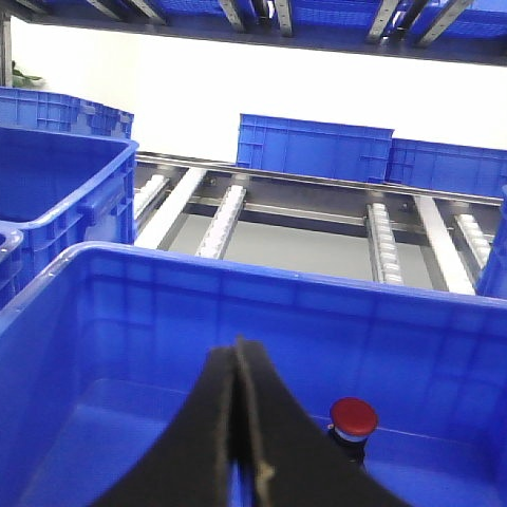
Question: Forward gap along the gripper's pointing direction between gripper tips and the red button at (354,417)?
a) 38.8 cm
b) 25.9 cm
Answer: b

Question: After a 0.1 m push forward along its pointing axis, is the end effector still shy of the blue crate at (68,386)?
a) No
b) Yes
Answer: b

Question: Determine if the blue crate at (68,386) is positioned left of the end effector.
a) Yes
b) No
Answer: a

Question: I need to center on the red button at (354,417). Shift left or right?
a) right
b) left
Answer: a

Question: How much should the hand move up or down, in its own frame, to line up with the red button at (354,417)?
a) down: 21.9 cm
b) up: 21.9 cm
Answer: a

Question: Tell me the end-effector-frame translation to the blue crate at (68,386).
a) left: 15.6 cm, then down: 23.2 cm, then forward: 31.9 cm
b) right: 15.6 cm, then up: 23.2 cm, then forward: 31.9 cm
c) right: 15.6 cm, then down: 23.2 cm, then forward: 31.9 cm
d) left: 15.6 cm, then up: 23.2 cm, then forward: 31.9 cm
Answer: a

